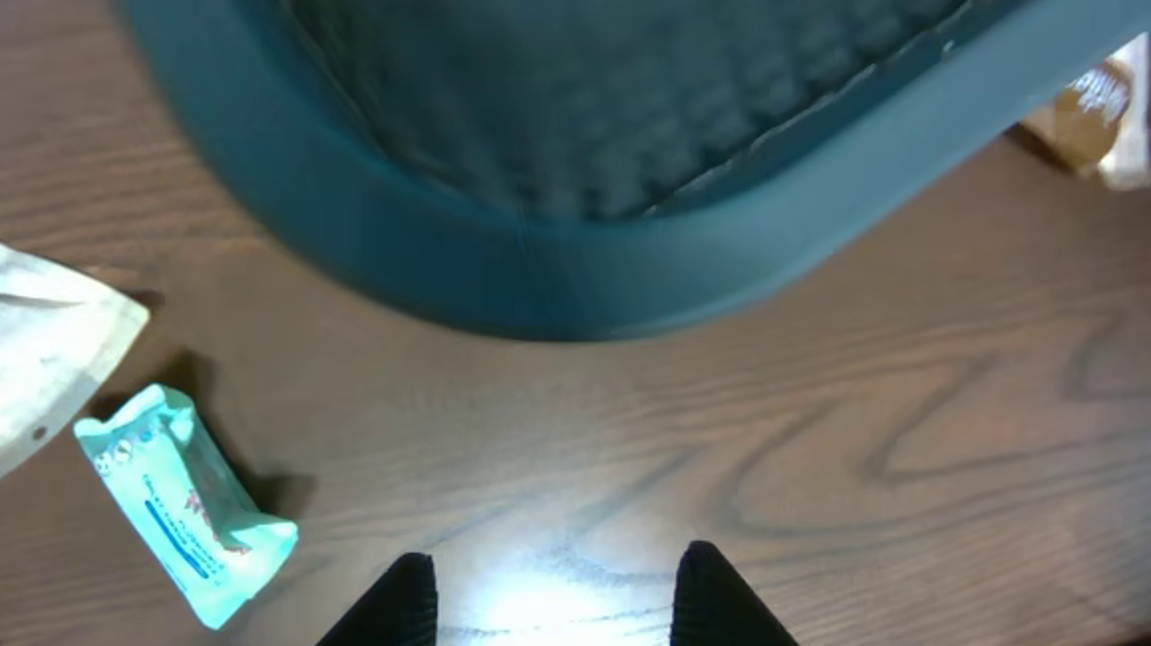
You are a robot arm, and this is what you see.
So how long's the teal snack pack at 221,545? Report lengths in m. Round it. 0.12 m
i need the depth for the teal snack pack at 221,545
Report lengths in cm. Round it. 31 cm
